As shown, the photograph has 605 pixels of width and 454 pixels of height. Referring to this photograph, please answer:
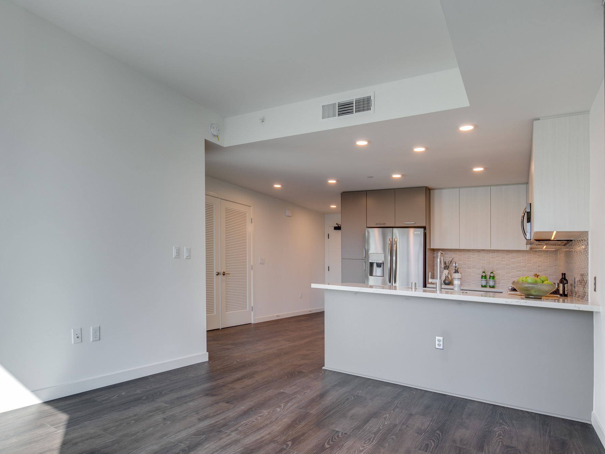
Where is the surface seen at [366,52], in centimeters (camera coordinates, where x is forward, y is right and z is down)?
(310, 50, -136)

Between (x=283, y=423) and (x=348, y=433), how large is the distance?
44 cm

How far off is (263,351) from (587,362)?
3.18 meters

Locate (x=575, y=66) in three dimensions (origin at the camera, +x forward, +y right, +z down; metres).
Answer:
(2.45, 1.68, -0.99)

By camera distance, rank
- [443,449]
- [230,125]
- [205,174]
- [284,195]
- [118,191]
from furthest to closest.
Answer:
[284,195] > [205,174] > [230,125] > [118,191] > [443,449]

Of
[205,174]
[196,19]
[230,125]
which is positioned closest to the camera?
[196,19]

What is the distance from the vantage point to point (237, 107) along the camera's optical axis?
423cm

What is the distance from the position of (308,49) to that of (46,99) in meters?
2.02

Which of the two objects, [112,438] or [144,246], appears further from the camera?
[144,246]

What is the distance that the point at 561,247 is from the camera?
5097 millimetres

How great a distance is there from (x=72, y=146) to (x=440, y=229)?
5.49 m

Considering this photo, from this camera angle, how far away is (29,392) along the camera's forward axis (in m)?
2.75

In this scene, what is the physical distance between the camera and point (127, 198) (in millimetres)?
3485

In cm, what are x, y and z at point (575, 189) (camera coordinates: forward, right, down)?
(311, 213, -29)

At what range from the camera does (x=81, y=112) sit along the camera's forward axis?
3.17 meters

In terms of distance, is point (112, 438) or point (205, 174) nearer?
point (112, 438)

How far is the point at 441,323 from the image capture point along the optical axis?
11.1ft

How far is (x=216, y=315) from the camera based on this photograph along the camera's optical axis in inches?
246

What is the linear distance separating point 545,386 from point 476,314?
2.19ft

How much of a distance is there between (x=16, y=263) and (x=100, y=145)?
1.14m

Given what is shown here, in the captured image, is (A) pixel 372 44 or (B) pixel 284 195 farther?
(B) pixel 284 195

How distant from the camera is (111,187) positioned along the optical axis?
11.0 feet

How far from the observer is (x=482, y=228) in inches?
248
